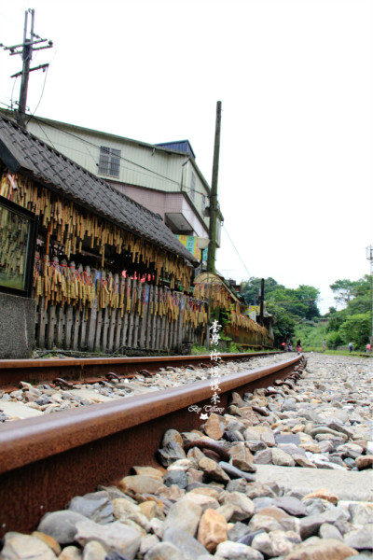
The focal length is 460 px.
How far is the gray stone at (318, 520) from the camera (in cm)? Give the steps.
Edges: (299, 530), (345, 513)
Physical size ≈ 16.1 cm
Apparent size = √((345 - 299)² + (530 - 513)²) = 49 px
Distance from the camera = focal length × physical size / apparent size = 460 × 16.1 / 49 = 151.1 cm
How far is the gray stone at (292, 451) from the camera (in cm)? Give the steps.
Edges: (280, 444), (305, 456)
Physical size ≈ 15.9 cm
Apparent size = √((305 - 280)² + (456 - 444)²) = 28 px
Distance from the camera = focal length × physical size / apparent size = 460 × 15.9 / 28 = 261.2 cm
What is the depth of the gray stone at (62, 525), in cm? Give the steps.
Edges: (40, 521), (75, 540)
Physical size ≈ 11.3 cm
Apparent size = √((75 - 40)² + (540 - 521)²) = 40 px
Distance from the camera = focal length × physical size / apparent size = 460 × 11.3 / 40 = 129.9 cm
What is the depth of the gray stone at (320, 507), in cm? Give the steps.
Edges: (306, 512), (334, 506)
Physical size ≈ 10.7 cm
Apparent size = √((334 - 306)² + (512 - 506)²) = 29 px
Distance from the camera = focal length × physical size / apparent size = 460 × 10.7 / 29 = 169.7 cm
